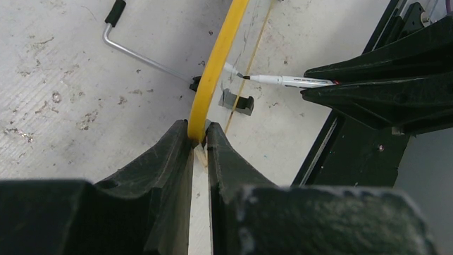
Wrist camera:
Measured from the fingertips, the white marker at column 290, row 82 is 15.5 cm away.
